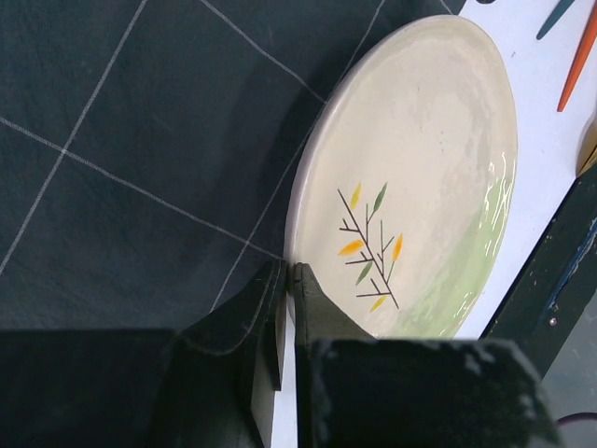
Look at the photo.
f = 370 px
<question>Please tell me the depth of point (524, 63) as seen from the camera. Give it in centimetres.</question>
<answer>25.5 centimetres</answer>
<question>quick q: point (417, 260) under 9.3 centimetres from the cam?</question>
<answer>no</answer>
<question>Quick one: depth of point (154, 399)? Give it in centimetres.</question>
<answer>3.0 centimetres</answer>
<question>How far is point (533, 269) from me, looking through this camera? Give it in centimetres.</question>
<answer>33.4 centimetres</answer>
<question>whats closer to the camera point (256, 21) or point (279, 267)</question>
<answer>point (279, 267)</answer>
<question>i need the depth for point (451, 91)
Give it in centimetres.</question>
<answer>19.4 centimetres</answer>
